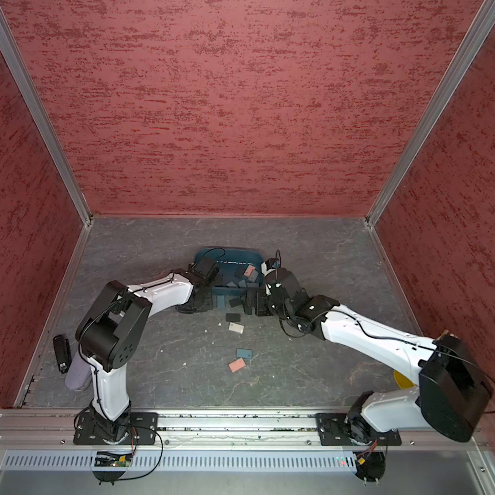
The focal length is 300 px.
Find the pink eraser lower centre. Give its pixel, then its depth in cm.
(239, 364), 85.4 cm
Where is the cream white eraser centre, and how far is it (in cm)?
(235, 326), 93.0 cm
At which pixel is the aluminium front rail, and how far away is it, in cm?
(179, 431), 76.6 cm
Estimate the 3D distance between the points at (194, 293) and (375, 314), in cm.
63.0
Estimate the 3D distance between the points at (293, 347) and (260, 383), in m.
0.149
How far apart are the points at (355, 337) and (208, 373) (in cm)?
46.1
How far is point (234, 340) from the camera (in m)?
0.905
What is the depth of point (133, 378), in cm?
83.7
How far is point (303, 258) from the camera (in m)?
1.107
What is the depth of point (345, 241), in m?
1.158
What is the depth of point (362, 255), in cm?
112.4
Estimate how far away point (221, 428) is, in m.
0.771
